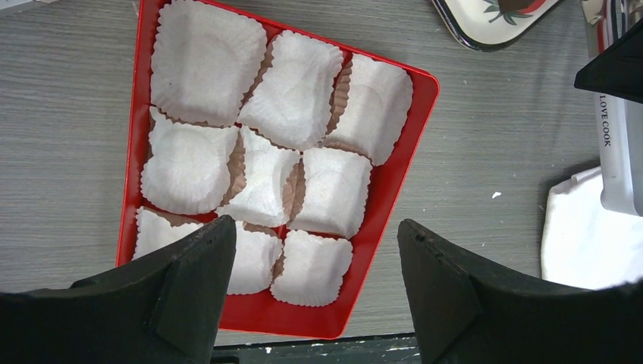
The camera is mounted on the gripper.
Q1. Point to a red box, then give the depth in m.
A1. (394,189), 0.264m

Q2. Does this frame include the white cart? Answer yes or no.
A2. No

